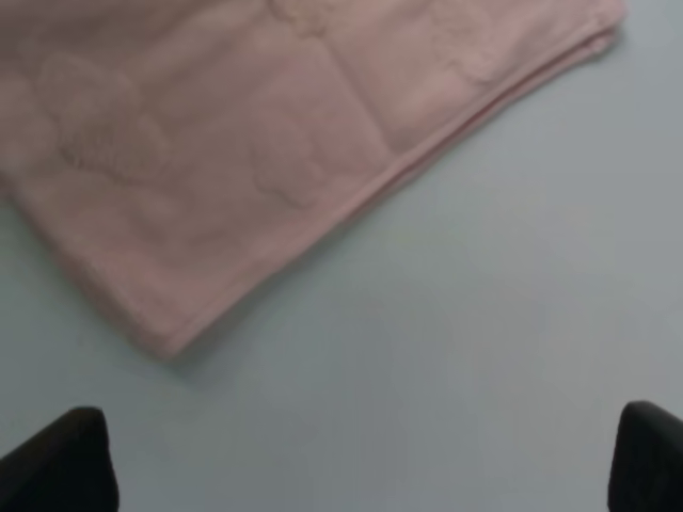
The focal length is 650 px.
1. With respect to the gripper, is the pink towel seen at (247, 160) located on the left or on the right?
left
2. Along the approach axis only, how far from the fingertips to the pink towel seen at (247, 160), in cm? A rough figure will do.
13 cm
